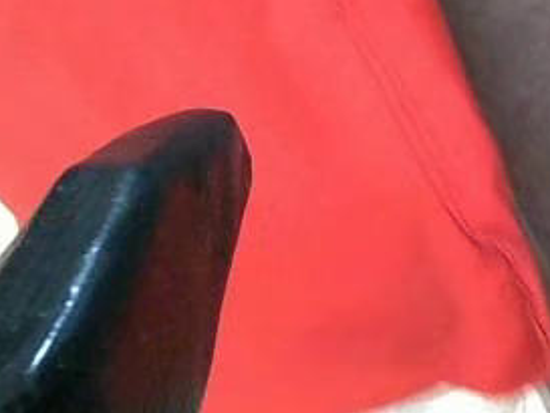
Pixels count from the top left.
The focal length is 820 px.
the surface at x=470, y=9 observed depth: 26.6 cm.
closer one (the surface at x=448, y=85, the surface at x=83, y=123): The surface at x=448, y=85.
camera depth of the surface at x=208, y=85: 25.2 cm.
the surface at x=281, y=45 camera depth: 23.2 cm.
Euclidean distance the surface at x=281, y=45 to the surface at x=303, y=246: 5.9 cm.
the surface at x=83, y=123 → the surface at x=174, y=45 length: 7.4 cm.
